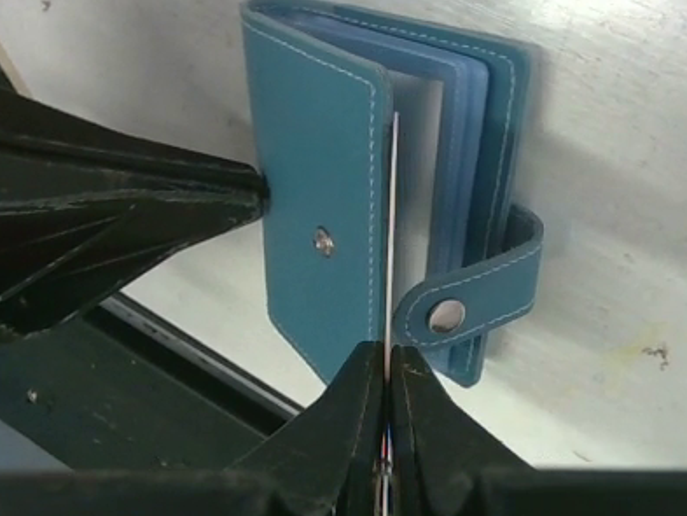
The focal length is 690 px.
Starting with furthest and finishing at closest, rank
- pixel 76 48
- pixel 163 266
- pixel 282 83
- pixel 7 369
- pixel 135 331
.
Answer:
pixel 7 369
pixel 135 331
pixel 163 266
pixel 76 48
pixel 282 83

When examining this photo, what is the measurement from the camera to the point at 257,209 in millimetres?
208

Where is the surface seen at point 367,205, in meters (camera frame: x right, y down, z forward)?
(0.006, -0.012, 0.160)

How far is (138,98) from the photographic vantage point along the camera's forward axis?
245 mm

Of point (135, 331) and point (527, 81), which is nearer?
point (527, 81)

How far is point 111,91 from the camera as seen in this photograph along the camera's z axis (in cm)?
25.1

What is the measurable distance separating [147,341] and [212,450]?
0.06 meters

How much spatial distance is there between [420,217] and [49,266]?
3.97 inches

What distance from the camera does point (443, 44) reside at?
16.7 cm

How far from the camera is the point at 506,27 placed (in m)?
0.17

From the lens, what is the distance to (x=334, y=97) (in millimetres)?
158

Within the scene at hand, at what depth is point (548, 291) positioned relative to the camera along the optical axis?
0.19m

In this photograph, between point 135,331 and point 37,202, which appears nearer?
point 37,202

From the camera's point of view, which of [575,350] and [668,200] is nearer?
[668,200]

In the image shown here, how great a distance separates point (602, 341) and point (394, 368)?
0.09m

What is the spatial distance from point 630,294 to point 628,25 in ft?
0.23

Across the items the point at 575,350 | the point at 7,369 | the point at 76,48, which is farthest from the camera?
the point at 7,369

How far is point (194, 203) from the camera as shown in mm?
196

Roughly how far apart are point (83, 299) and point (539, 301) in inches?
5.29

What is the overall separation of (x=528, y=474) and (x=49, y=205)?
0.527 ft

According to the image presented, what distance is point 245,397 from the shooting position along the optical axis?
301mm

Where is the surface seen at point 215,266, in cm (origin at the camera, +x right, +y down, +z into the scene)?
(-4.8, 0.3, 26.8)

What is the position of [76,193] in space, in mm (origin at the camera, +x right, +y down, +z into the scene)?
(-65, -16, 175)
